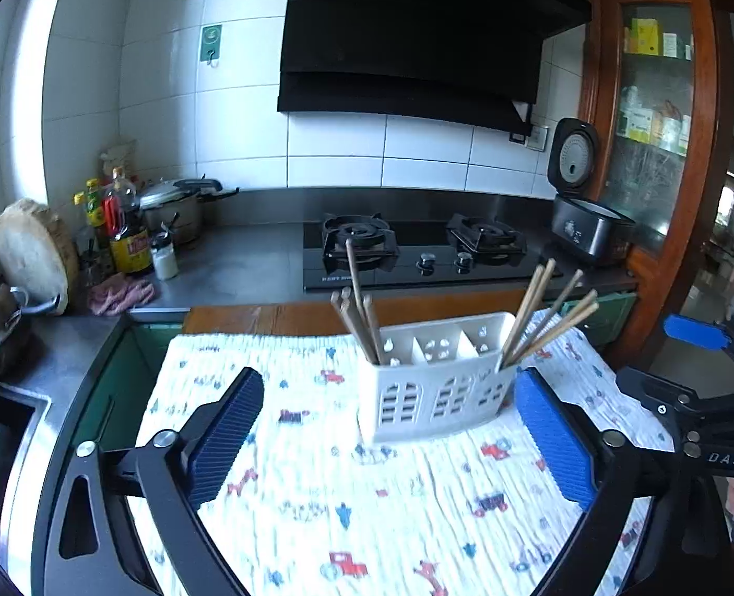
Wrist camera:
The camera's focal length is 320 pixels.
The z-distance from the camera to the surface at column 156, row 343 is 64.7cm.
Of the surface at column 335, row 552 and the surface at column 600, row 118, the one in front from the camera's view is the surface at column 335, row 552.
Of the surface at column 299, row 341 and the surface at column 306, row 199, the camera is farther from the surface at column 306, row 199.
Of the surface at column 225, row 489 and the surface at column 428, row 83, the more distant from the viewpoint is the surface at column 428, row 83.
